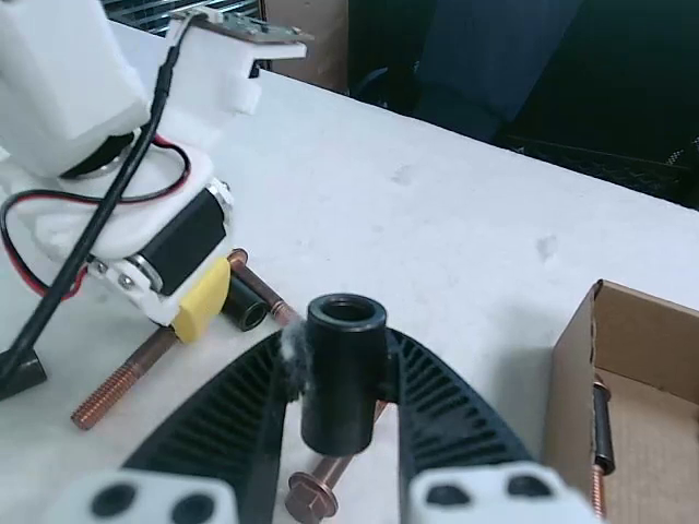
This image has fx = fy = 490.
which is nearer, point (x=327, y=487) or point (x=648, y=201)
Tell me briefly. Point (x=327, y=487), I think.
How far is point (x=26, y=198) from where the picture was taken in cm? Tell me briefly. It's 13.6 cm away.
Say the depth of point (x=556, y=346). Measure in cm. Tell me briefly. That's 25.0 cm.
In this picture, how far from the camera is point (x=206, y=453) in cm? Tell me briefly. 8.6 cm from the camera.
What distance separates point (x=365, y=140) from the camera in cm? Tell me briefly. 38.8 cm from the camera.
So how far is point (x=556, y=346) from point (x=327, y=487) in cm? Tell me briefly. Estimated: 14.0 cm.
Report the depth value at point (x=630, y=33). Measure in cm. Tell me briefly. That's 47.1 cm.
